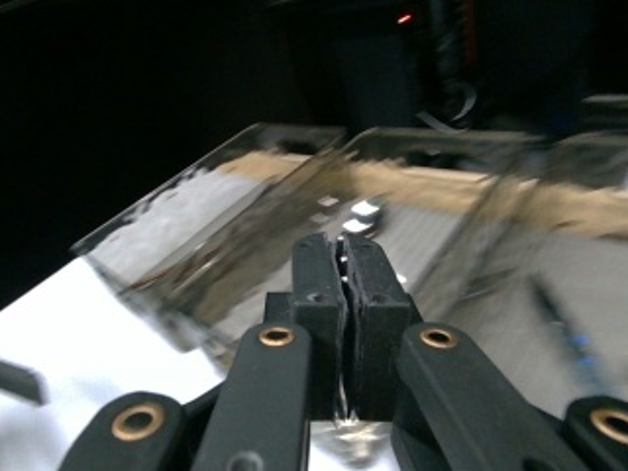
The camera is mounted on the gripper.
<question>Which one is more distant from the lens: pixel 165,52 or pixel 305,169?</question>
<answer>pixel 165,52</answer>
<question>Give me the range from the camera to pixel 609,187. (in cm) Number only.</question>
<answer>31.8</answer>
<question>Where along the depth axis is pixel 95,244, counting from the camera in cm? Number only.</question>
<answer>42.8</answer>
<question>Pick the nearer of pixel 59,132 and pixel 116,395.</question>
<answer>pixel 116,395</answer>
